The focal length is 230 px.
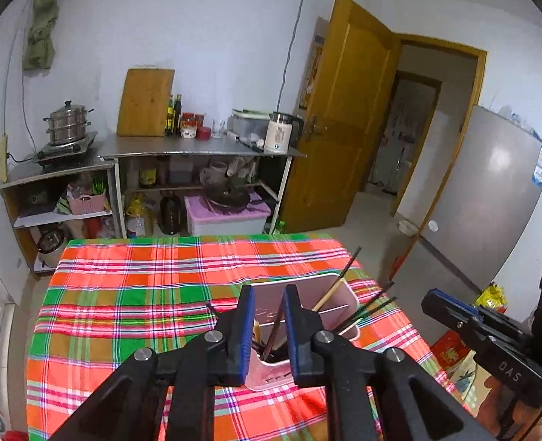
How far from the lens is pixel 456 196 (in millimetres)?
848

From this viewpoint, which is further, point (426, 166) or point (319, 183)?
point (426, 166)

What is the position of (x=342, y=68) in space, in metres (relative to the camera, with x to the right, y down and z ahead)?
(0.492, -1.058, 1.298)

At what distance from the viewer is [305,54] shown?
147.3cm

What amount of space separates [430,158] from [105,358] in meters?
3.21

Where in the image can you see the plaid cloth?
[142,300]

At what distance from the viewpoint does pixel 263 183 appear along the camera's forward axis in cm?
172.4

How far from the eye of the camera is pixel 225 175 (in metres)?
1.60

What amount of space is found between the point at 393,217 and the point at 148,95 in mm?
3065

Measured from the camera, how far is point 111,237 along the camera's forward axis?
1.16m

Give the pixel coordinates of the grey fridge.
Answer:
[493,194]

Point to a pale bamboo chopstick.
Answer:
[325, 296]

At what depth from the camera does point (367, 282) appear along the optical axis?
51.6 centimetres

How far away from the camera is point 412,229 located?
249.1cm

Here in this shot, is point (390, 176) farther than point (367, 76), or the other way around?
point (390, 176)

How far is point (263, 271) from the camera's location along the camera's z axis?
1.637 feet

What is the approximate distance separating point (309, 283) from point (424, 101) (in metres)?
3.58

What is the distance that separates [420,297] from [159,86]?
6.402ft

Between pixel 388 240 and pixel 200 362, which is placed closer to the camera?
pixel 200 362

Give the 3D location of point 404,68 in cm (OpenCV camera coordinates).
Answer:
(182.8, -212.1, 229.9)
